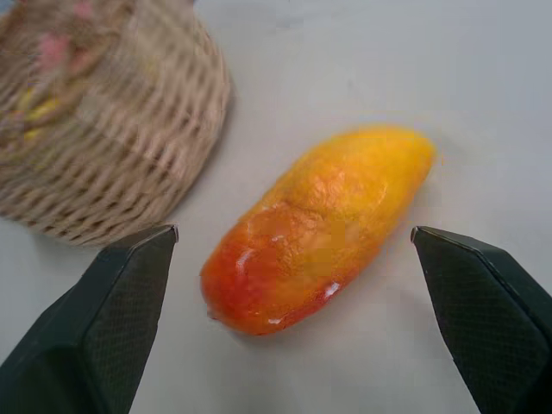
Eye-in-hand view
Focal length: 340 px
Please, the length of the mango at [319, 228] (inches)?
I'd guess 4.3 inches.
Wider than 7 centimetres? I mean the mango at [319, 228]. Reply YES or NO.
NO
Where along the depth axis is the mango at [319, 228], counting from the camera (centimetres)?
12.8 centimetres or so.
